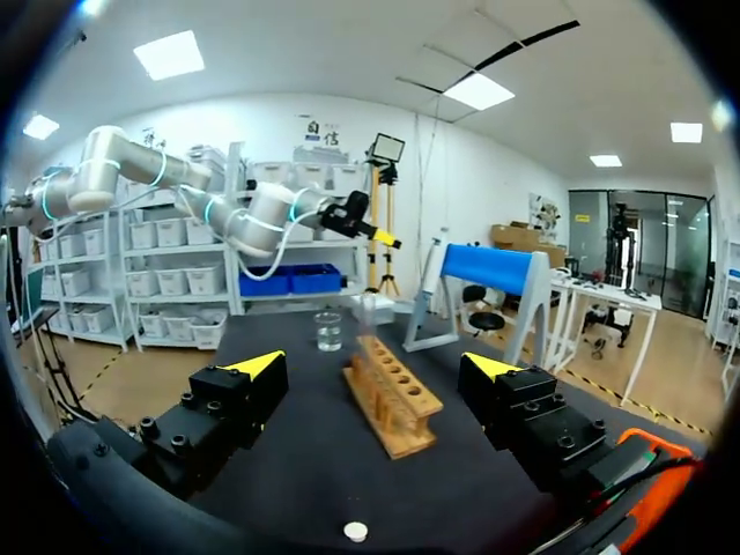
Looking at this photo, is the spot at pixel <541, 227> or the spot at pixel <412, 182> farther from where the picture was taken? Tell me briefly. Farther: the spot at pixel <541, 227>
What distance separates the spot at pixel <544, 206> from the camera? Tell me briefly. That's 385 cm.
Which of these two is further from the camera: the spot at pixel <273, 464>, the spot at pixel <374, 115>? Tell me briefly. The spot at pixel <374, 115> lies farther out.
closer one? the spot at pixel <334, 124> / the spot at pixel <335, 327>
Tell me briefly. Going with the spot at pixel <335, 327>.
